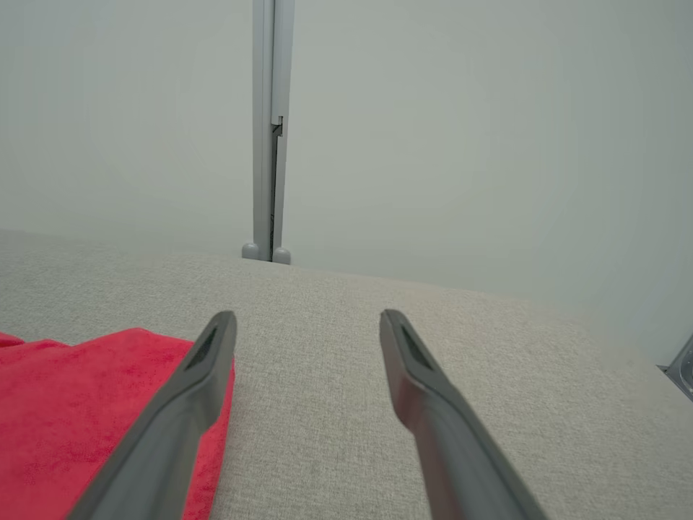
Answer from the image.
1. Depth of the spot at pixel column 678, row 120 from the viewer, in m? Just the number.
0.675
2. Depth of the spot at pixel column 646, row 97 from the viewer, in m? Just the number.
0.663
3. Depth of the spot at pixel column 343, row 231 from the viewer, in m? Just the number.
0.776
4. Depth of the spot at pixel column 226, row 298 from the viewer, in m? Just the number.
0.343
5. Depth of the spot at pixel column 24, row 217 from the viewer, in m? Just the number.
0.784
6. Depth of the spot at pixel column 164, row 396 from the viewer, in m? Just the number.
0.070
